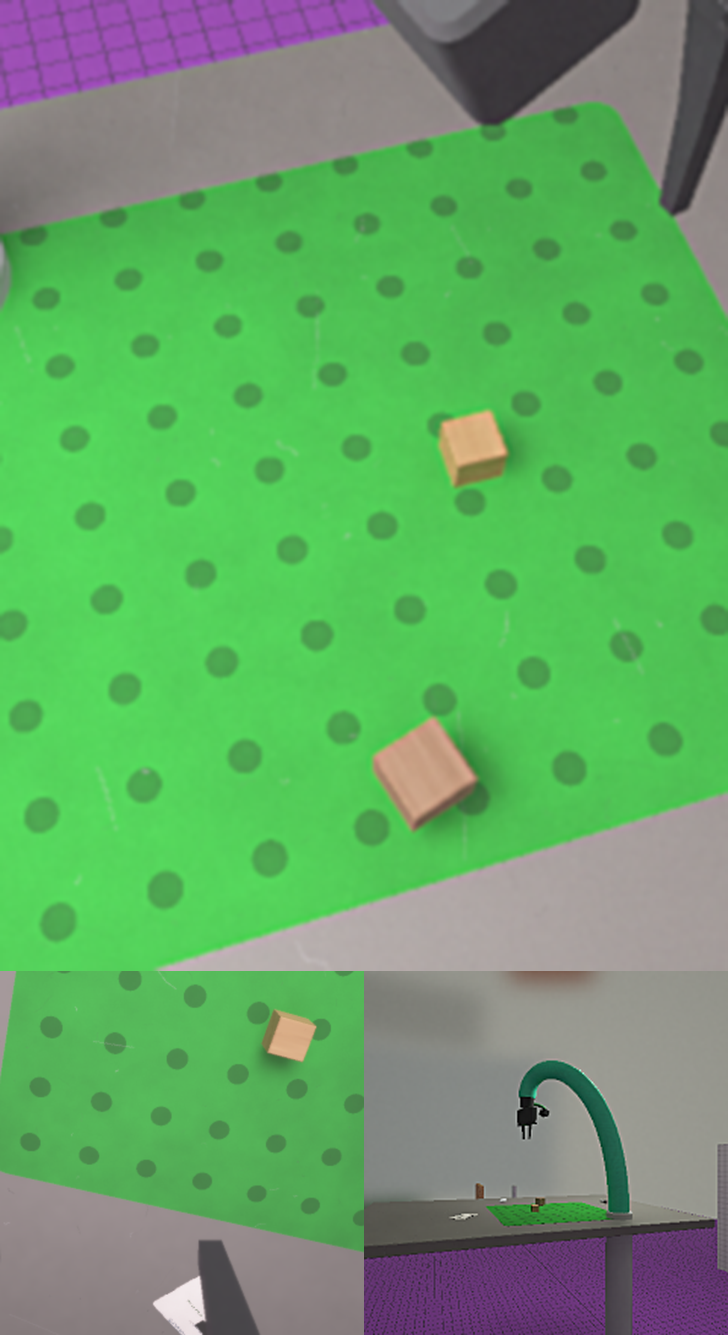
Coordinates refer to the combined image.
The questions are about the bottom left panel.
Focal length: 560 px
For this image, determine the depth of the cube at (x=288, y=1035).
About 357 millimeters from the camera.

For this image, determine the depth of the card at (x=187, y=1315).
About 485 millimeters from the camera.

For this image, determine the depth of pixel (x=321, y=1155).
About 423 millimeters from the camera.

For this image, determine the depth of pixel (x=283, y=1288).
About 478 millimeters from the camera.

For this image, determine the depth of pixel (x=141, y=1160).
About 418 millimeters from the camera.

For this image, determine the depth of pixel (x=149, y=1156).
About 417 millimeters from the camera.

